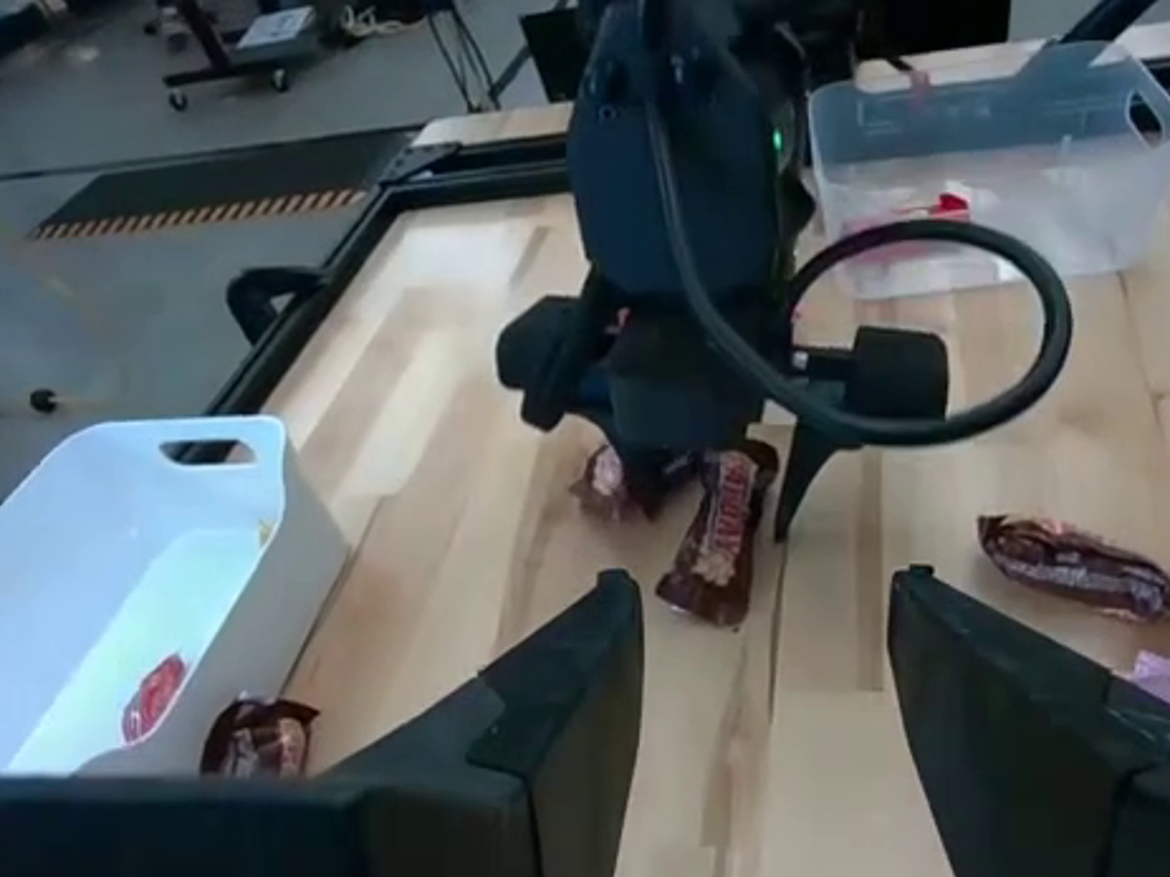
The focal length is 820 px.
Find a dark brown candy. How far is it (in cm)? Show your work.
Position in the image: (1055, 557)
Edges: (1082, 601), (1104, 540)
Size in pixels = √((1104 - 1082)² + (601 - 540)²) = 65 px
Physical size ≈ 2.6 cm
Distance = focal length × physical size / size in pixels = 820 × 2.6 / 65 = 32.8 cm
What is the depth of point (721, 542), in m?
0.366
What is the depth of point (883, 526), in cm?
38.1
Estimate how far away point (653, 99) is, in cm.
22.0
